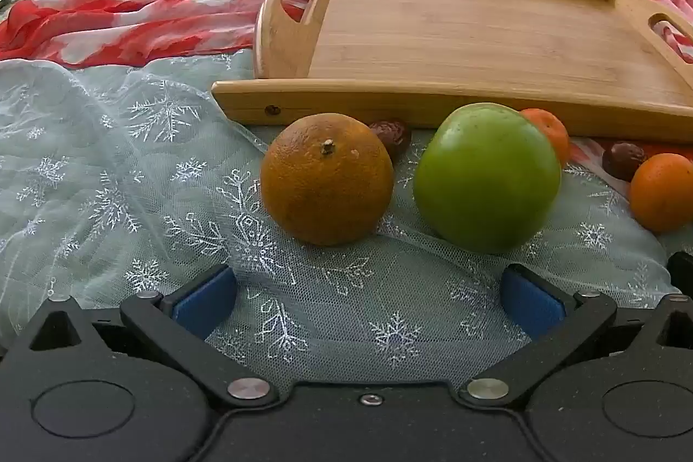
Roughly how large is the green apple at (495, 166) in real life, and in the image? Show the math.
Physical size ~ 5.3 cm
Edge pixels: (451, 243), (524, 118)
Apparent size = sqrt((524 - 451)**2 + (243 - 118)**2) = 145 px
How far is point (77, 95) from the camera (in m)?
0.215
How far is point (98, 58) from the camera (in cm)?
27.8
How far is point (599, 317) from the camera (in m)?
0.078
